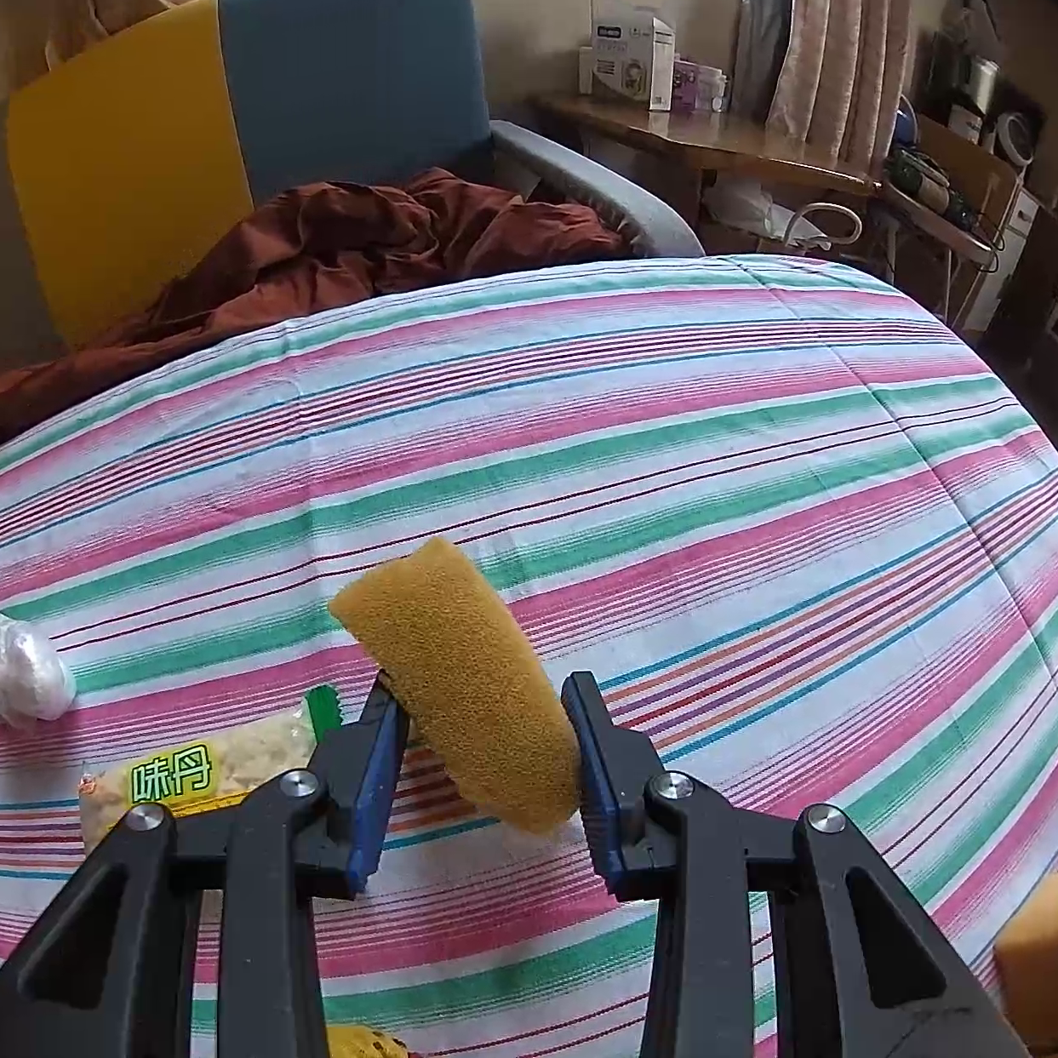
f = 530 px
<question>will need to grip the orange sponge wedge at (426, 614), how wide is it
Measure in cm. Leave out the unit.</question>
<answer>2.9</answer>
<question>Distance between the orange sponge wedge at (426, 614) and the striped cloth at (747, 491) please
Measure in cm. Leave out the unit.</question>
<answer>16.8</answer>
<question>Which would the camera see as farther away: the striped cloth or the orange sponge wedge at (426, 614)?</question>
<answer>striped cloth</answer>
